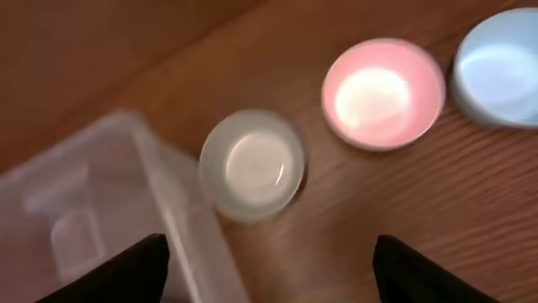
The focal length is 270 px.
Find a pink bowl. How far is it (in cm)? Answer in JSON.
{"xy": [384, 95], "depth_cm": 32.0}
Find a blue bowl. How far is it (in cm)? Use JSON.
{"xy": [500, 71], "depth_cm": 30.4}
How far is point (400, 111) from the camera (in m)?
0.31
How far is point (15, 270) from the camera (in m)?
0.40
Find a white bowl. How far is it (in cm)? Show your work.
Position in the image: (251, 164)
Endpoints: (213, 203), (291, 125)
Apparent size = sqrt((291 - 213)^2 + (203 - 125)^2) = 110 px
True size: about 13.5 cm
Distance = focal length * true size / apparent size = 270 * 13.5 / 110 = 33.1 cm
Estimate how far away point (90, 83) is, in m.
0.40
